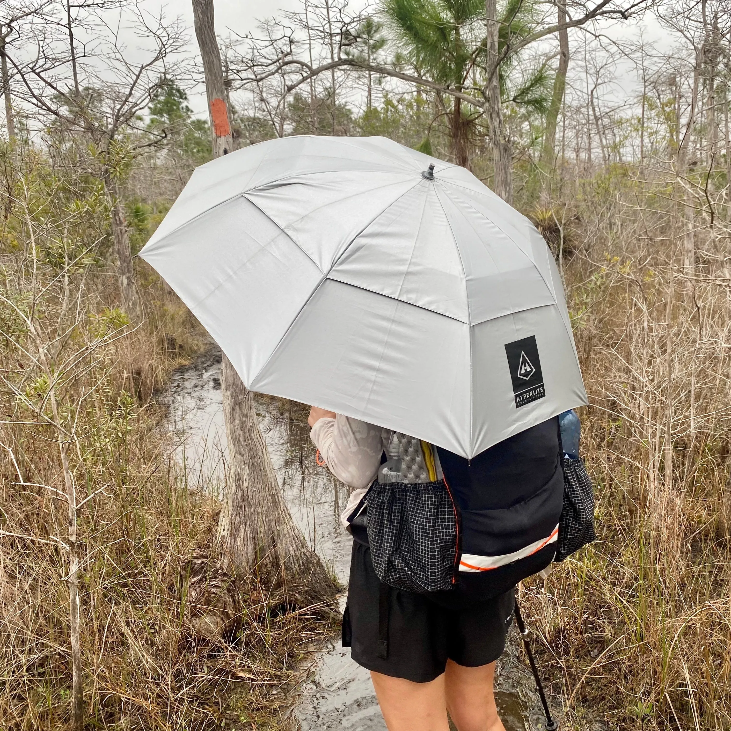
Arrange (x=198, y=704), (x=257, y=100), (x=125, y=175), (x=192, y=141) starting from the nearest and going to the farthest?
(x=198, y=704)
(x=125, y=175)
(x=257, y=100)
(x=192, y=141)

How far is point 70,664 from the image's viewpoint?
6.89 feet

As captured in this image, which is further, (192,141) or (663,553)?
(192,141)

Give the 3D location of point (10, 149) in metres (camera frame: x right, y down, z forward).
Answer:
(-1.97, -1.20, 3.14)

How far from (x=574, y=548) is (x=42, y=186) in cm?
348

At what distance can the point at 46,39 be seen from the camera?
522 cm

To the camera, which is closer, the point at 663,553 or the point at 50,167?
the point at 663,553

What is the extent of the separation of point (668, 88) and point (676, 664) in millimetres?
4765

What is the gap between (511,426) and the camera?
1.13m

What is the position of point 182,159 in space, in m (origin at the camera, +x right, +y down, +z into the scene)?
(-4.00, -4.50, 12.36)

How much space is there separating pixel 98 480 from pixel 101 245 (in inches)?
161

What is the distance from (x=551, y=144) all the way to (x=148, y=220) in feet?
20.4

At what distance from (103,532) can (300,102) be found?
6.87 meters

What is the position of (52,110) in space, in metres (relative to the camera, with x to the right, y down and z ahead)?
(-2.60, -2.12, 4.69)

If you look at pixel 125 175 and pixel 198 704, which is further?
pixel 125 175

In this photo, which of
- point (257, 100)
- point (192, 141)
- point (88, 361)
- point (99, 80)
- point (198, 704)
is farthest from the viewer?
point (192, 141)

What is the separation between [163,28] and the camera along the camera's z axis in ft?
18.0

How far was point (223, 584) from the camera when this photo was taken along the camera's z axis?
253 centimetres

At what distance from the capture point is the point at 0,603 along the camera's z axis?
6.86ft

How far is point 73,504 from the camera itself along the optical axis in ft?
5.92

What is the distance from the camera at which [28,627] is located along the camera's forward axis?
2066 mm

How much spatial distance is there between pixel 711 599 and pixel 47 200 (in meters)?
3.41

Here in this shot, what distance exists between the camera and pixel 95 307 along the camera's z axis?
471 centimetres
